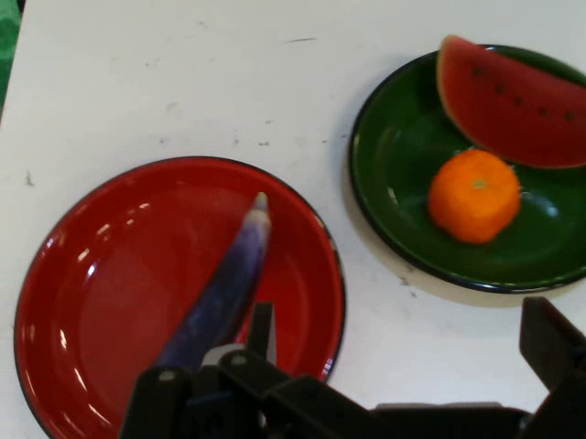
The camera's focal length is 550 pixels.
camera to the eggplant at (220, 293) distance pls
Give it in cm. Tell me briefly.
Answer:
Around 40.3 cm.
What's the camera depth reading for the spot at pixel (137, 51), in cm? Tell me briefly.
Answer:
Approximately 56.2 cm.
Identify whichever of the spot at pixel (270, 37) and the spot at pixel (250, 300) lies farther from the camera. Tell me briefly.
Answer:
It would be the spot at pixel (270, 37).
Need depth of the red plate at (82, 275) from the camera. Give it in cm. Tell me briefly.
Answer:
Maybe 44.6 cm.
